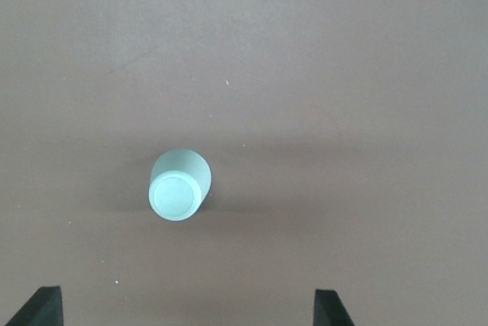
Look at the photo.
The gap from the gripper tips to the light blue cup is around 29.1 centimetres.
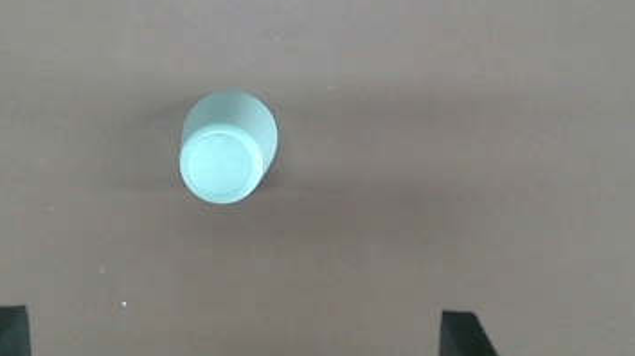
The gap from the gripper tips to the mint cup is around 30.3 centimetres.
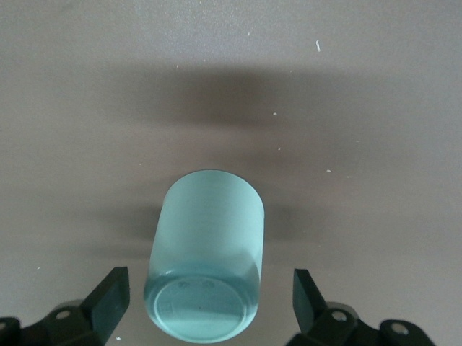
The gap from the gripper tips to the pale mint green cup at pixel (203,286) is around 4.0 centimetres.
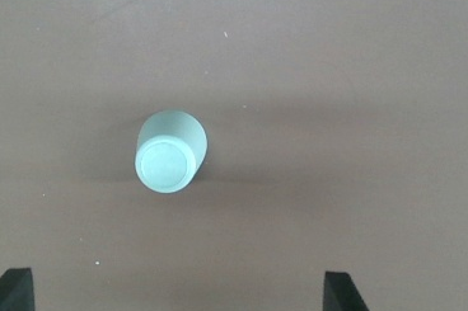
The gap from the gripper tips to the light blue cup is around 29.1 centimetres.
